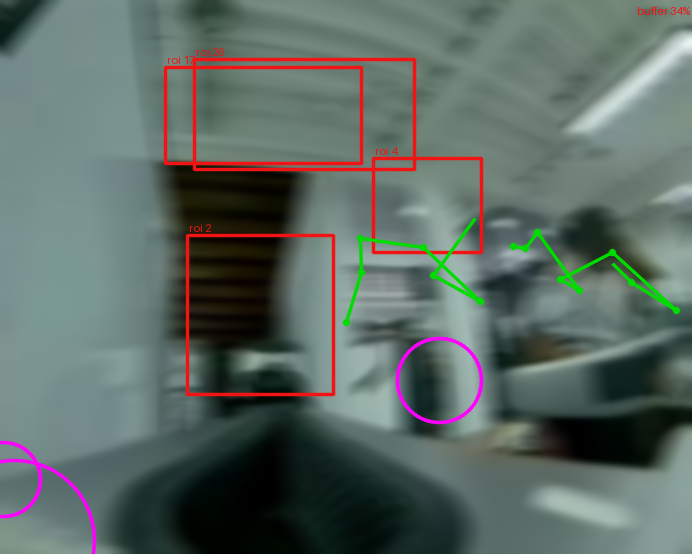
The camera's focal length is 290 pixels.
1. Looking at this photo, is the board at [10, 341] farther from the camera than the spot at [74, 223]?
No.
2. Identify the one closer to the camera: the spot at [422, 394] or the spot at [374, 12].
The spot at [374, 12].
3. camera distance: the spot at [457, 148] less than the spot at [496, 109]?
No.
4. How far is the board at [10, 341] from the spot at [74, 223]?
~0.14 metres.
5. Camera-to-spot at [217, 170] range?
~2.11 metres.
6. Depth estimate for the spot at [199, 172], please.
~2.03 metres.
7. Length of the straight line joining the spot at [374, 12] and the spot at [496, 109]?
~1.30 metres.
